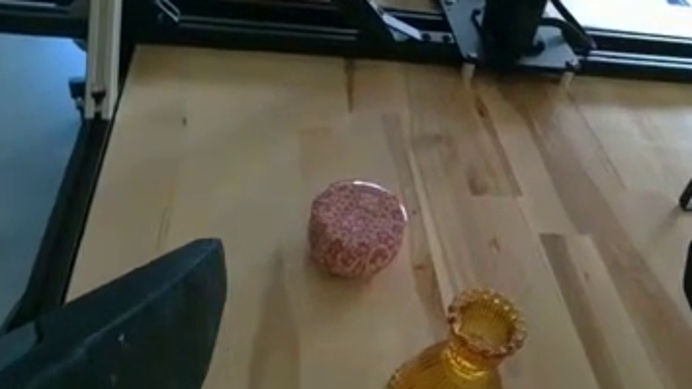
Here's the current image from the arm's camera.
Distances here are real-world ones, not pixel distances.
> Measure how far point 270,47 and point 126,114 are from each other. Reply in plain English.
They're about 0.153 m apart.
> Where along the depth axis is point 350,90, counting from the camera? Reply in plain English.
It's about 0.576 m away.
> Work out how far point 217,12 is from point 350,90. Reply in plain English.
Around 0.159 m.
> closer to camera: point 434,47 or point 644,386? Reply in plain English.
Point 644,386 sits closer.
